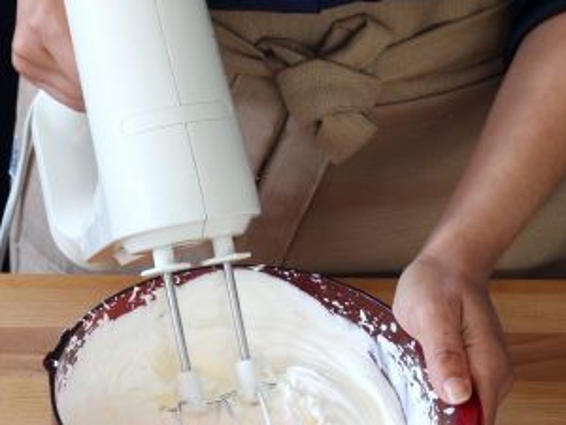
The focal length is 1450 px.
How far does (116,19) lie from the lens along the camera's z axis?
0.88m

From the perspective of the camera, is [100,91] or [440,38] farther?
[440,38]

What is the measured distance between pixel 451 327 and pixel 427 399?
0.17 feet

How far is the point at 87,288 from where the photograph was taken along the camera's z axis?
1126mm

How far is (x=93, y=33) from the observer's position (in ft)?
2.89

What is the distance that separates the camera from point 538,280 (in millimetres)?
1178

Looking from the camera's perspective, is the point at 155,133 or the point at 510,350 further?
the point at 510,350

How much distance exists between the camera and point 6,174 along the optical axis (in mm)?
1900

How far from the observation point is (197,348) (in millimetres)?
987

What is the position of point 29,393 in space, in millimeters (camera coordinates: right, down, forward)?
(-183, 131, 1040)

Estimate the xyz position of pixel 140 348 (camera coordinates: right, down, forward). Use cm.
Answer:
(-9, 9, 96)

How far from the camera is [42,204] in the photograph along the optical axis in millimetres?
1283

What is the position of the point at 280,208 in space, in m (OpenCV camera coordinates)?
(0.00, 0.00, 1.21)

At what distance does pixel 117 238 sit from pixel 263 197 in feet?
1.16

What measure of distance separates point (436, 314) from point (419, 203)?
309mm

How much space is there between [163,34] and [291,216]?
0.37 metres

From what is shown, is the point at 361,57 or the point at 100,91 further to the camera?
the point at 361,57

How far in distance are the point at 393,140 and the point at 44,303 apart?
321 millimetres

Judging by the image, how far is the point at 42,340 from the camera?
1.08 m

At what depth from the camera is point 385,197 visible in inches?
49.0
